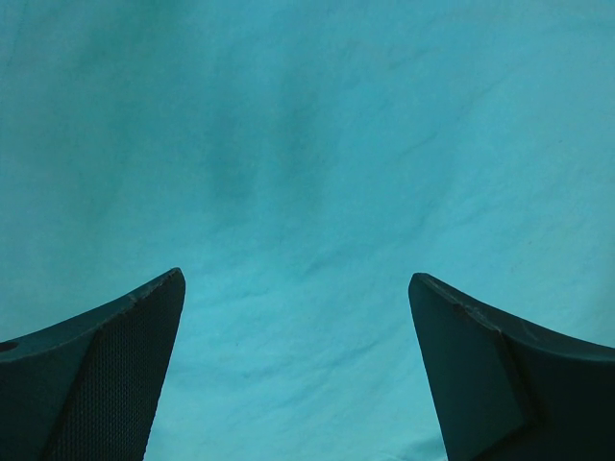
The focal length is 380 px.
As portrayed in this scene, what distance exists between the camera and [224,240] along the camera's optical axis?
24.0cm

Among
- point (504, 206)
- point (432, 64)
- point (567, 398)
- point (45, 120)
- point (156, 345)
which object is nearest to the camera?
point (567, 398)

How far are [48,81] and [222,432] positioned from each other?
0.837ft

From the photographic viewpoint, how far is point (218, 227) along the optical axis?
236 mm

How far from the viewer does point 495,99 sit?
25.9 centimetres

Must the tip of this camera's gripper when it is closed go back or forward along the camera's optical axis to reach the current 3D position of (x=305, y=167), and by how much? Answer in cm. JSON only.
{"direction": "forward", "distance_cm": 9.0}

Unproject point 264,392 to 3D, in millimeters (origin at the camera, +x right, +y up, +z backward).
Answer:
(-33, -119, -280)

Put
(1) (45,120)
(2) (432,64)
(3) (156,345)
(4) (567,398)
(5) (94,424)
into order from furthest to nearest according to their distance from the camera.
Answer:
(2) (432,64), (1) (45,120), (3) (156,345), (5) (94,424), (4) (567,398)

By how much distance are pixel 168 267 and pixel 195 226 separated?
0.032 metres

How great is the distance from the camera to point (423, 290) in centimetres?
13.4

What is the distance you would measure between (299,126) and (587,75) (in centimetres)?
21.9

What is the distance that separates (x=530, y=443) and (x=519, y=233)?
0.258 meters

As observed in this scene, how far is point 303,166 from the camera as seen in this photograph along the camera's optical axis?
0.239 metres

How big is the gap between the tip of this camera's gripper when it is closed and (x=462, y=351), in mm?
67

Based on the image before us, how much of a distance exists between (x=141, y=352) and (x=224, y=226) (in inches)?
5.30

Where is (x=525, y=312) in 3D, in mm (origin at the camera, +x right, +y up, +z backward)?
(188, -69, -324)

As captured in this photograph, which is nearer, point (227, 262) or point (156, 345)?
point (156, 345)

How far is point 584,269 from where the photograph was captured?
1.075 feet

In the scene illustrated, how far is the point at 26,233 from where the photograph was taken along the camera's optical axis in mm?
210

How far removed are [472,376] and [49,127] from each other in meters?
0.227

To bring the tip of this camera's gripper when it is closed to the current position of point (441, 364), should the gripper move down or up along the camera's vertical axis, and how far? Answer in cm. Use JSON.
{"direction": "down", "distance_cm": 2.3}

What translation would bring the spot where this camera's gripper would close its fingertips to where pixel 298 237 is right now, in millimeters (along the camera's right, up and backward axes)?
(-3, 15, -102)

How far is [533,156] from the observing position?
0.280 m

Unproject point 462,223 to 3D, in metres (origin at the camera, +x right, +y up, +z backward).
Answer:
(0.115, 0.007, -0.281)

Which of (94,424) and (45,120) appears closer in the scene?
(94,424)

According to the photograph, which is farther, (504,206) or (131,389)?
(504,206)

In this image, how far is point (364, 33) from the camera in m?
0.225
